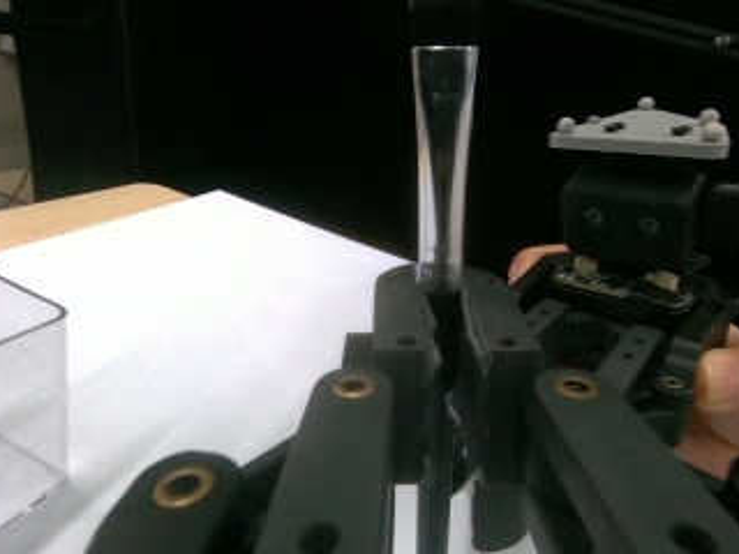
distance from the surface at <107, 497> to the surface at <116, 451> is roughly 1 inch
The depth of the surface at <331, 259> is 19 inches.
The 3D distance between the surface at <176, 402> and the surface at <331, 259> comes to 9 inches.
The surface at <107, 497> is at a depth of 9 inches.
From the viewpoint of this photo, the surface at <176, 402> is 11 inches away.
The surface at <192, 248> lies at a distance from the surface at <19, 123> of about 59 inches.
